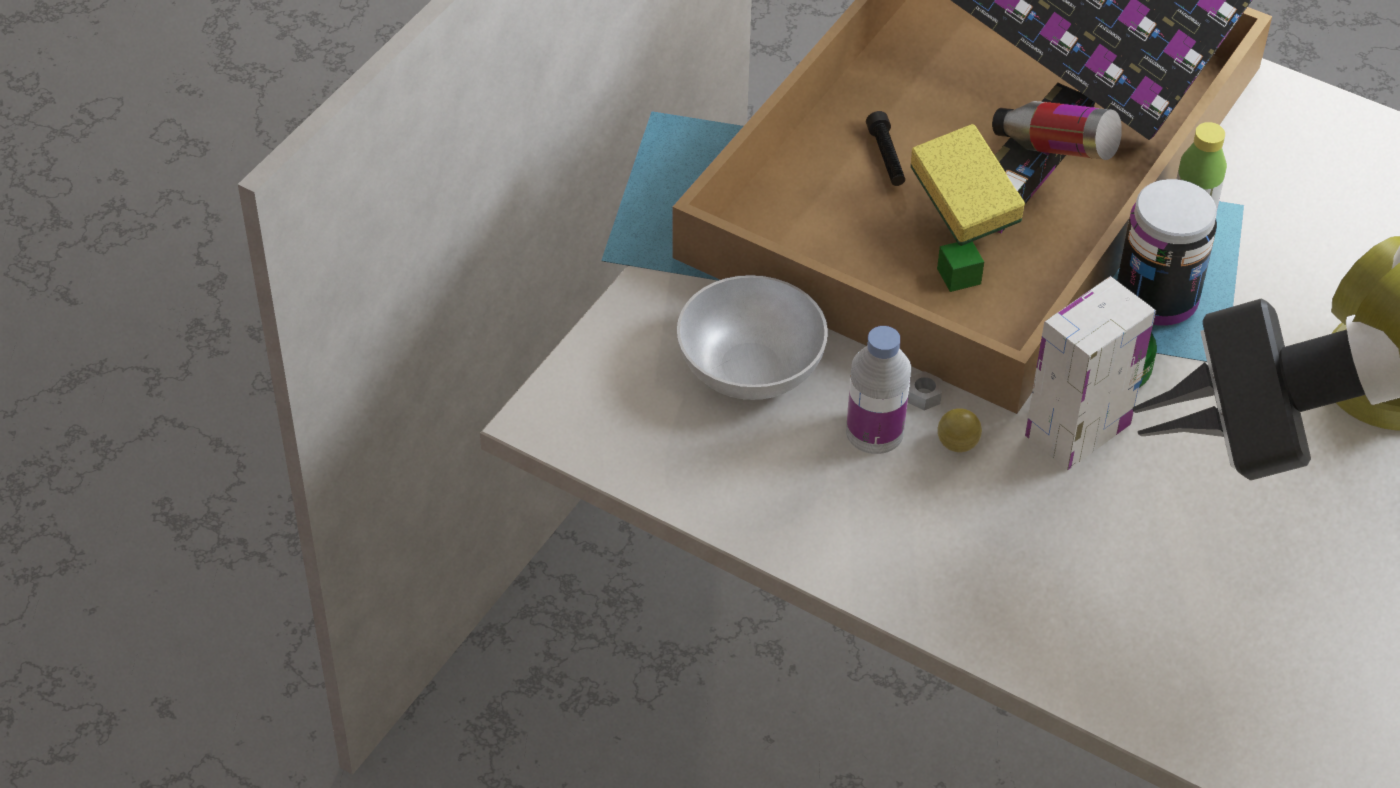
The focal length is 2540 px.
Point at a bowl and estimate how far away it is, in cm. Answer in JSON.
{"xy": [752, 336], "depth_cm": 256.3}
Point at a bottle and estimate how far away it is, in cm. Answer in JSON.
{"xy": [878, 393], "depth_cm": 240.4}
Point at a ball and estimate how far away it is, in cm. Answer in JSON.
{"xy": [959, 430], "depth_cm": 244.3}
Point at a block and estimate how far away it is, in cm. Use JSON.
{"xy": [960, 266], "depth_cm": 258.4}
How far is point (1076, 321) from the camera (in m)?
2.363
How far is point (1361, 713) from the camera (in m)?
2.281
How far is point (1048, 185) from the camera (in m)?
2.712
